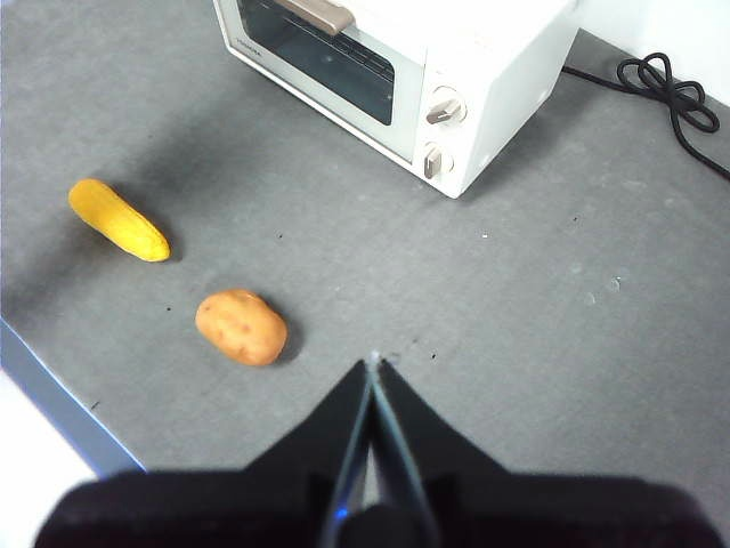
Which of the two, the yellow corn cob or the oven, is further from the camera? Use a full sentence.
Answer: When the yellow corn cob and the oven are compared by camera distance, the farther is the yellow corn cob.
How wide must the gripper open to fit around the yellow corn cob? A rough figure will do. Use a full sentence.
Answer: The width across the yellow corn cob works out to 40 mm.
